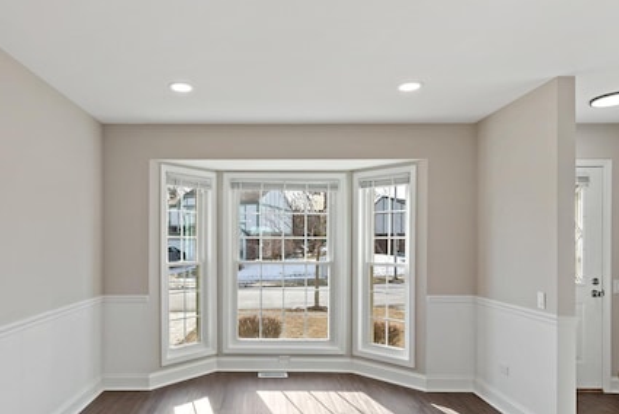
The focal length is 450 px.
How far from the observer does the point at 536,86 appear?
11.6 ft

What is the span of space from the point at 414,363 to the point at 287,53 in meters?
3.09

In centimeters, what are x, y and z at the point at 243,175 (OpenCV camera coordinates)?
(-71, -33, 479)

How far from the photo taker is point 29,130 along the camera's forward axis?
109 inches

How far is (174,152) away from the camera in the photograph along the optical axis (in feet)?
13.6

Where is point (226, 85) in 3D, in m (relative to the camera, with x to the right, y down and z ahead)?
(-0.60, -0.85, 3.21)

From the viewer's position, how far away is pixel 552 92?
11.1 feet

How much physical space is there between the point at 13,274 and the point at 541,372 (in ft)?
11.9

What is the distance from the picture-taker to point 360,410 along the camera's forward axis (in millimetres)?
3630

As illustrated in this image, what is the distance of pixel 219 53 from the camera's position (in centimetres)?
269

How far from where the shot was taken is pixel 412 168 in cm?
447

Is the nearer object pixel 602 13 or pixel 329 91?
pixel 602 13

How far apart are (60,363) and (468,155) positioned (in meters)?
3.94

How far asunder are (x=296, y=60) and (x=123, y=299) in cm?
265

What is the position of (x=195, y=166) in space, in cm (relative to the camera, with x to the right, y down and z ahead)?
(-116, -40, 449)

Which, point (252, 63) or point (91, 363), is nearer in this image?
point (252, 63)

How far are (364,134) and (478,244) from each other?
146 cm

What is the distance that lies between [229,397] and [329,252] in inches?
73.8

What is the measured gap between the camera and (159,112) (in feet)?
12.5

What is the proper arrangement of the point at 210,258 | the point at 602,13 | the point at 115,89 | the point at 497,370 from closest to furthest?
the point at 602,13
the point at 115,89
the point at 497,370
the point at 210,258

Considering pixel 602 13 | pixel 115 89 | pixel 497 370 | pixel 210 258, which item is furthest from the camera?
pixel 210 258

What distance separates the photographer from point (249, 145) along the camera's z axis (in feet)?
13.9

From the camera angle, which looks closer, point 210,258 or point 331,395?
point 331,395
